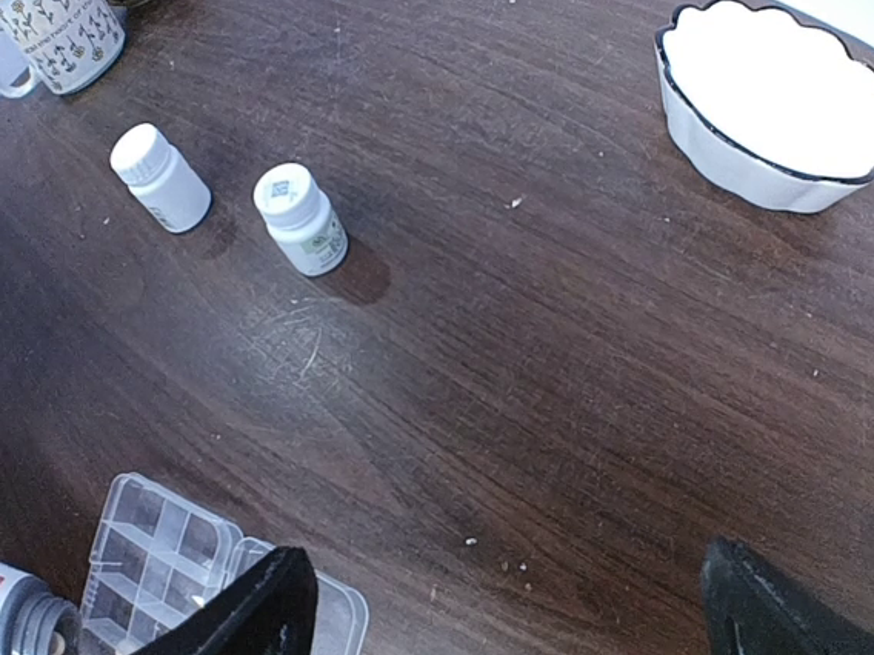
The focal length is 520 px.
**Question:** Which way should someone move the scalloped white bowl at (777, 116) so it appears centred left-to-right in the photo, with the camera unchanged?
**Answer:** Left

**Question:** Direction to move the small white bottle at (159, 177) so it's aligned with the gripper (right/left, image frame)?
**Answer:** Right

